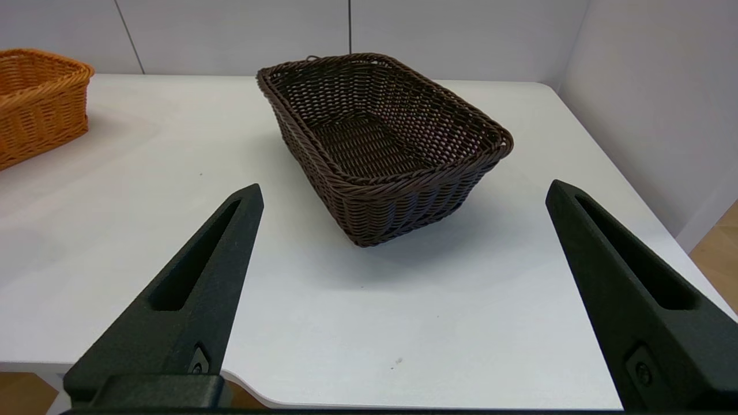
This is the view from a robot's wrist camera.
1. Does this frame include the dark basket? Write 1 for yes and 0 for no.
1
